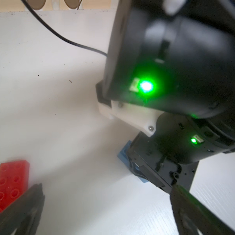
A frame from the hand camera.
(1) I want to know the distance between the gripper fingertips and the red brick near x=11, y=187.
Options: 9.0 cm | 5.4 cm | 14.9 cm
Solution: 14.9 cm
